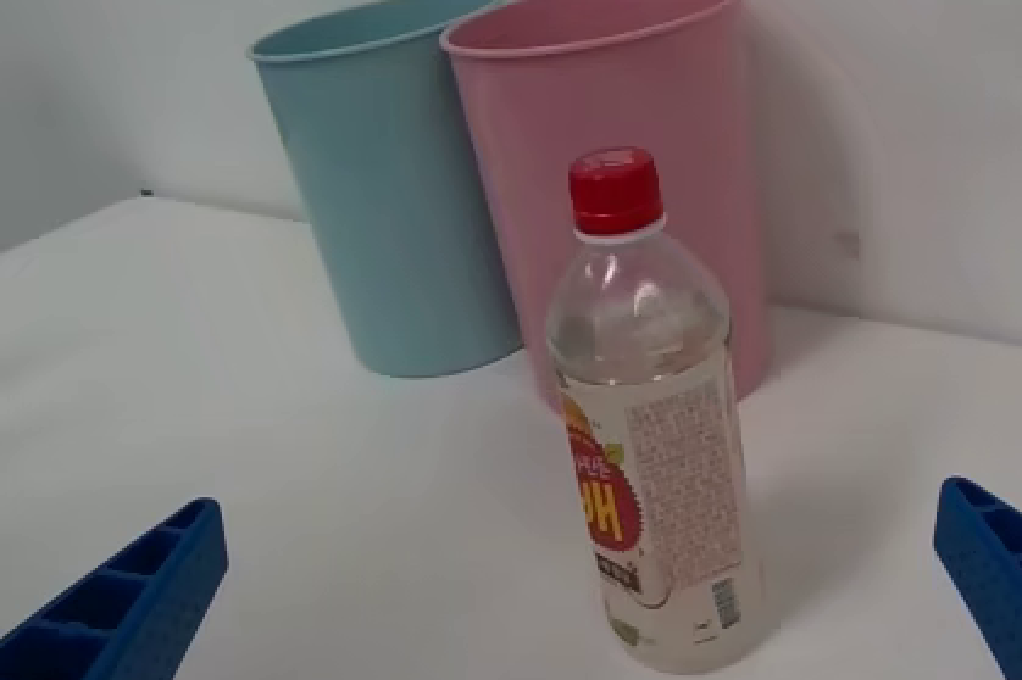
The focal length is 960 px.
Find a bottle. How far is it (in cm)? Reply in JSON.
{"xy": [650, 435], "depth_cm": 33.7}
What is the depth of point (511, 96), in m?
0.461
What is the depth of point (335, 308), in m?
0.751
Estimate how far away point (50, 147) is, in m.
1.226
